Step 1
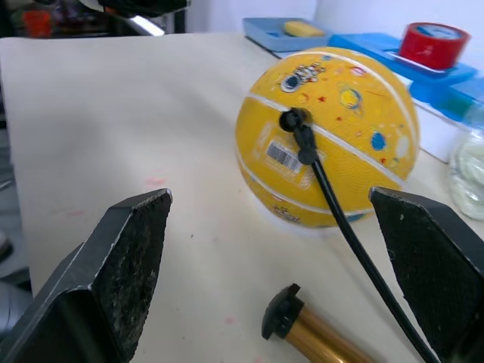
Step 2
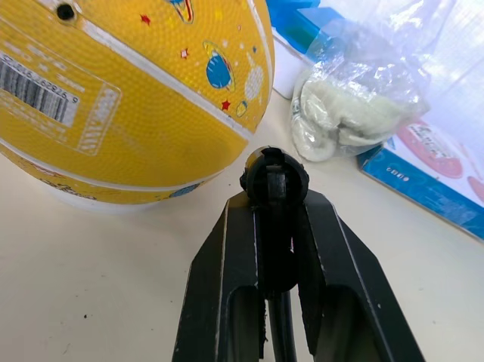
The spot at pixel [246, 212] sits 0.080 m from the camera.
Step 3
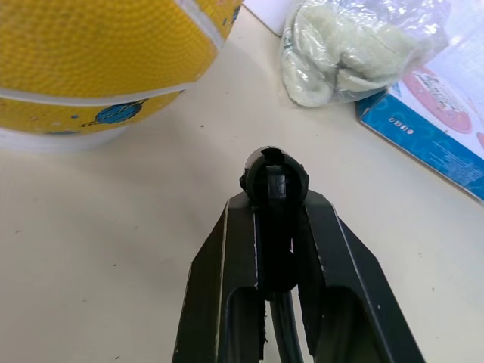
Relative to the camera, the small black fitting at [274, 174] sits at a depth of 0.082 m.
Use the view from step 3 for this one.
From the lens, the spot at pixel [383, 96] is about 0.312 m away.
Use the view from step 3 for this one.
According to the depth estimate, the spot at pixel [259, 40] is 0.340 m from the camera.
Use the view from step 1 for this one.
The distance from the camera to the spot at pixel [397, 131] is 0.226 m.
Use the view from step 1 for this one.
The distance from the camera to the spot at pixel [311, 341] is 0.206 m.
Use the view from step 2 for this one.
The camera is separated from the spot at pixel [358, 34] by 0.355 m.
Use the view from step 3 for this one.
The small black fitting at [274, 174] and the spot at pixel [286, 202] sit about 0.008 m from each other.
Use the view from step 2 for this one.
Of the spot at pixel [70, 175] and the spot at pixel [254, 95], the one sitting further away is the spot at pixel [254, 95].
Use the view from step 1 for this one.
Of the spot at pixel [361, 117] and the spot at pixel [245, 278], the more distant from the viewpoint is the spot at pixel [245, 278].
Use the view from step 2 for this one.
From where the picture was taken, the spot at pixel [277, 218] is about 0.081 m away.
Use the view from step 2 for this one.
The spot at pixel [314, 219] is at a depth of 0.075 m.
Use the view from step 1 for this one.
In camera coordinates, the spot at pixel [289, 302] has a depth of 0.211 m.
